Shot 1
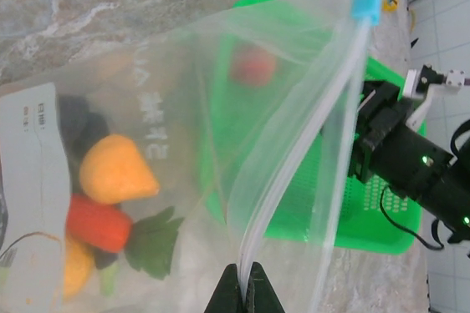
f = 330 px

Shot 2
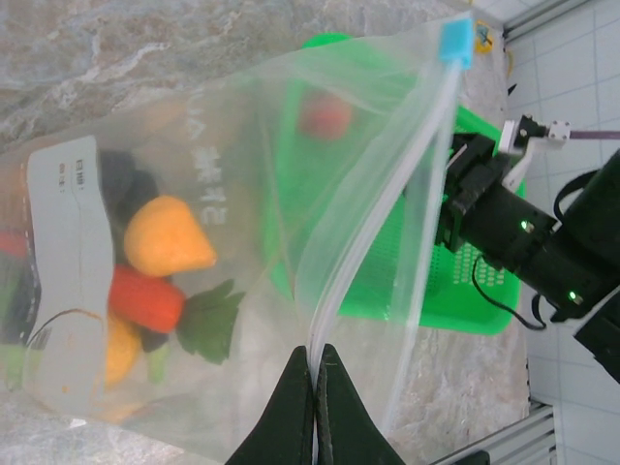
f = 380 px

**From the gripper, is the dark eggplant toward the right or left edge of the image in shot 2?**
left

